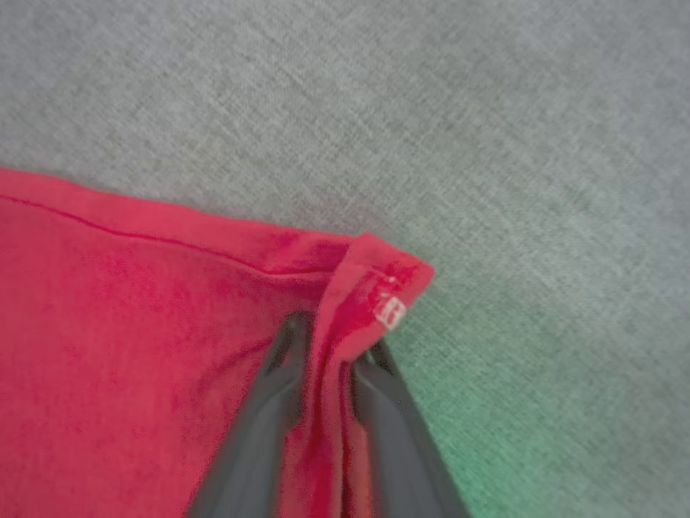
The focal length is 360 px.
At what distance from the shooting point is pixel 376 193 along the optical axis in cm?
10.0

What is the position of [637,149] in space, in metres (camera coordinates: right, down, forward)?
(0.090, -0.034, 0.114)

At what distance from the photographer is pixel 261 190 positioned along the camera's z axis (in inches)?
3.77

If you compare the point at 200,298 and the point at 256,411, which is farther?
the point at 200,298

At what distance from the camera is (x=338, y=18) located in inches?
4.00

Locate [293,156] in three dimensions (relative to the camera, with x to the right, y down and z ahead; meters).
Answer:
(-0.014, -0.028, 0.097)

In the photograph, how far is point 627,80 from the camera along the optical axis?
0.115 metres

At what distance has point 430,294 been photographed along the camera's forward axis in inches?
3.97

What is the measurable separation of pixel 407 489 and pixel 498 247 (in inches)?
2.83

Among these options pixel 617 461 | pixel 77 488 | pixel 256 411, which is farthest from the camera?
pixel 617 461

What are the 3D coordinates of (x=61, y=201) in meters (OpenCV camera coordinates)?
(-0.073, -0.015, 0.085)

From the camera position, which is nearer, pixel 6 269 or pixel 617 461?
pixel 6 269

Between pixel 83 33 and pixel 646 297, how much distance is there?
18.0 centimetres

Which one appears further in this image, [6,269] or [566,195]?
[566,195]

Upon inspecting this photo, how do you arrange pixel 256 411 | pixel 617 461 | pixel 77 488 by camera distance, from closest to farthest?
pixel 256 411
pixel 77 488
pixel 617 461

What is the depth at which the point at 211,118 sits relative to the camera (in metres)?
0.095

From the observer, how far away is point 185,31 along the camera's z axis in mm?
95

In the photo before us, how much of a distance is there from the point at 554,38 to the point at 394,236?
81 mm

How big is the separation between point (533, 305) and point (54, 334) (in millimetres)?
130

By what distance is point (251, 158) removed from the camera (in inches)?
3.77

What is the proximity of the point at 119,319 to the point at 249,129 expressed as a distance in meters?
0.061

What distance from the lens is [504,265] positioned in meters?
0.105

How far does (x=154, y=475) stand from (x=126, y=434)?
13 millimetres
